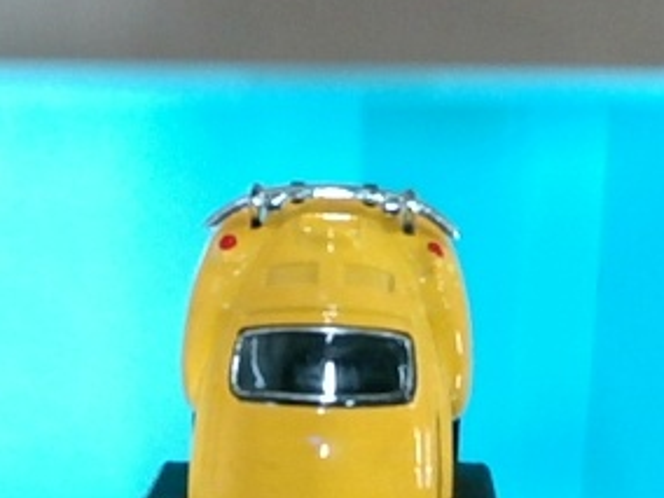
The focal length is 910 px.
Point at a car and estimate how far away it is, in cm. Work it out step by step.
Location: (328, 326)
Endpoints: (193, 452), (455, 455)
Size in pixels = sqrt((455 - 193)^2 + (455 - 452)^2) = 262 px
Actual size ≈ 3.8 cm
Distance from the camera = focal length * actual size / size in pixels = 910 * 3.8 / 262 = 13.2 cm
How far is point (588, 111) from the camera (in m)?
0.35
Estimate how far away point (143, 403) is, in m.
0.33
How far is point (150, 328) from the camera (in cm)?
32.2
